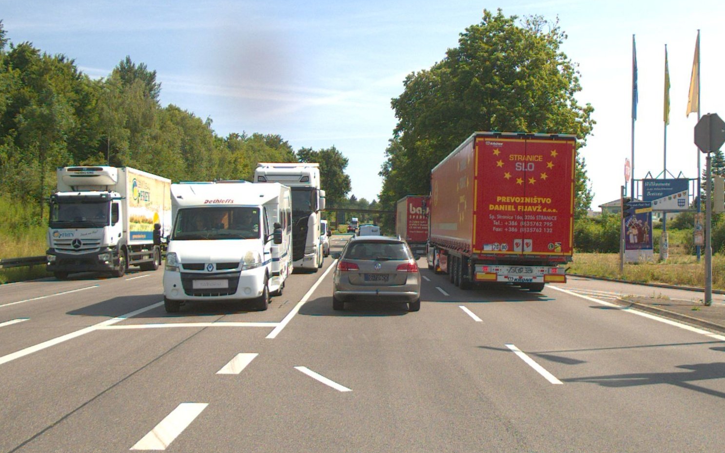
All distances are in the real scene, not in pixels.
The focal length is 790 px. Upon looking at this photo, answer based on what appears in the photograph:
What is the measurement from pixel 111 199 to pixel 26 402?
900 inches

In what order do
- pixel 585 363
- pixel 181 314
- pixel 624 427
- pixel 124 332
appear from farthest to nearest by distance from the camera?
1. pixel 181 314
2. pixel 124 332
3. pixel 585 363
4. pixel 624 427

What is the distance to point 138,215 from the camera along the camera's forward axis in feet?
103

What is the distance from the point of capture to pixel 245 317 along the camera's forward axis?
1499 centimetres

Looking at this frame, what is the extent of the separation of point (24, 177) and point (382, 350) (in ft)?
184

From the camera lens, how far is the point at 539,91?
185 feet

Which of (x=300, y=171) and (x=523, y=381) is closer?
(x=523, y=381)

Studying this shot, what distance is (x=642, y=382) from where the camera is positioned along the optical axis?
8.51 m

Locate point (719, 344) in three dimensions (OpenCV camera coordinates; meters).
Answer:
(5.56, 1.76, 12.02)

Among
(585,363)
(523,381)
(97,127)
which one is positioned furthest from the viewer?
(97,127)

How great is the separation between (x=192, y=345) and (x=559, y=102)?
53.1 m

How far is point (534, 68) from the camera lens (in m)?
58.1

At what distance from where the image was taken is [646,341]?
1188cm

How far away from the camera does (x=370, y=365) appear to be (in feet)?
31.4

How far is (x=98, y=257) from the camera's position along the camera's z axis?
94.6ft

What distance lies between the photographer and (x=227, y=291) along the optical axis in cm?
1509

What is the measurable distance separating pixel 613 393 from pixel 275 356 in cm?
424

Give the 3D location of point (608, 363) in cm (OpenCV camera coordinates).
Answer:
(311, 165, 981)

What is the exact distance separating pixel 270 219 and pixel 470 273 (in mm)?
6876

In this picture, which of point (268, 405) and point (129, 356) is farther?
point (129, 356)

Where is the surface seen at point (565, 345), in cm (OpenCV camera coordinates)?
(297, 166, 1139)

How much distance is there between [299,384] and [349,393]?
0.71m

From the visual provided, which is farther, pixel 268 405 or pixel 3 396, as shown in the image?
pixel 3 396
